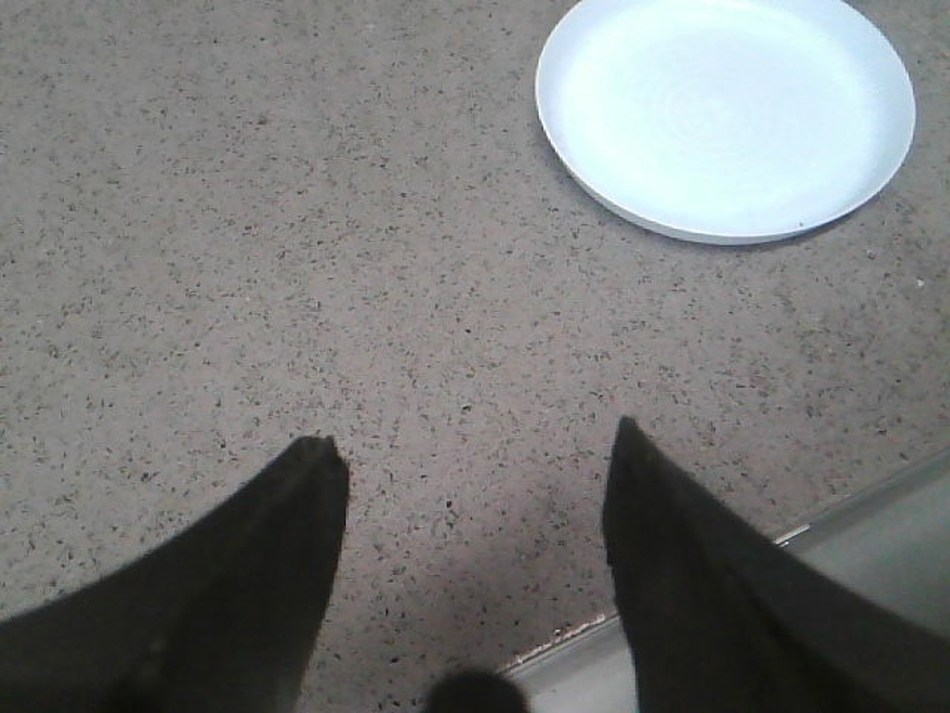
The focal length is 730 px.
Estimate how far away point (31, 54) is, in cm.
43.2
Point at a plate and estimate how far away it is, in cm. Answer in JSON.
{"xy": [723, 122], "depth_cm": 37.6}
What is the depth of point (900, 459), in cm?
29.4
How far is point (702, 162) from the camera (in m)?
0.36
